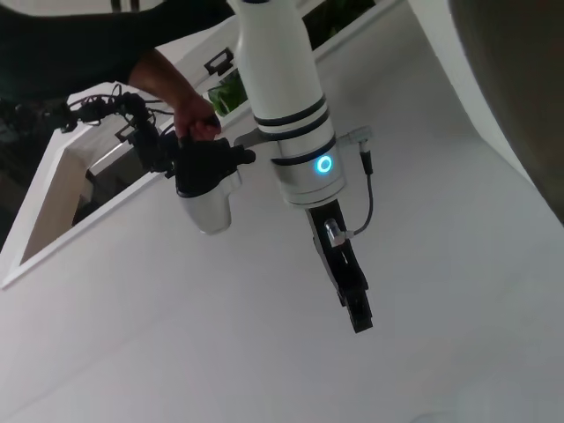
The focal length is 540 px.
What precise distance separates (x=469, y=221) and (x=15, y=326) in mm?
1037

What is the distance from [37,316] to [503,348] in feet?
3.31

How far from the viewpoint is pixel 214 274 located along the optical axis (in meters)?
1.01

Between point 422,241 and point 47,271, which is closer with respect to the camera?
point 422,241

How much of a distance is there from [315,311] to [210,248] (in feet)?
1.03

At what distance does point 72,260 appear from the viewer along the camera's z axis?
131.6cm

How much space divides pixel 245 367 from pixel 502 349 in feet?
1.23

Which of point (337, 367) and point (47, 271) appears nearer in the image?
point (337, 367)

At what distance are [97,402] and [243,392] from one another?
310 mm

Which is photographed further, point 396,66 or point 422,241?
point 396,66

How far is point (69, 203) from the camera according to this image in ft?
5.83

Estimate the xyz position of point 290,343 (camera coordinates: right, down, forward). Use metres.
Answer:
(0.022, 0.198, 0.820)

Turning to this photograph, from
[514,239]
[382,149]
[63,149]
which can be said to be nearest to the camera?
[514,239]

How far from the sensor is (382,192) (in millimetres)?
924

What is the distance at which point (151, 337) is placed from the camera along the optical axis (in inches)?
38.93

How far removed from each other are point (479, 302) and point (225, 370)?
1.301 ft

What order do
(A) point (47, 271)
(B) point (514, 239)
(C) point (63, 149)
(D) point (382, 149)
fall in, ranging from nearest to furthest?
(B) point (514, 239)
(D) point (382, 149)
(A) point (47, 271)
(C) point (63, 149)

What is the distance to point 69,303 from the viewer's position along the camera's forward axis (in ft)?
3.96

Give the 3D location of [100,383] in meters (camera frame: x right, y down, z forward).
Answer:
(-0.316, 0.307, 0.978)

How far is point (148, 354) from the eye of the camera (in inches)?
37.89

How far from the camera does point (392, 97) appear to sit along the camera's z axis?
1.09 m

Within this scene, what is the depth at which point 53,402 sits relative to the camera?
1014mm

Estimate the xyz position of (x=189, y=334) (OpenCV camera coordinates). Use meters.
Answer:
(-0.151, 0.211, 0.942)
